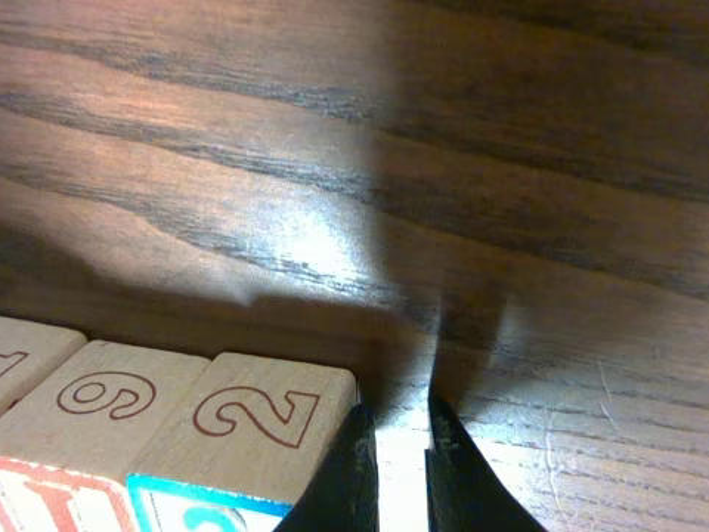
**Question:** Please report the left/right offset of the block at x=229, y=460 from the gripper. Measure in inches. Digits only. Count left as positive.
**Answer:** 0.9

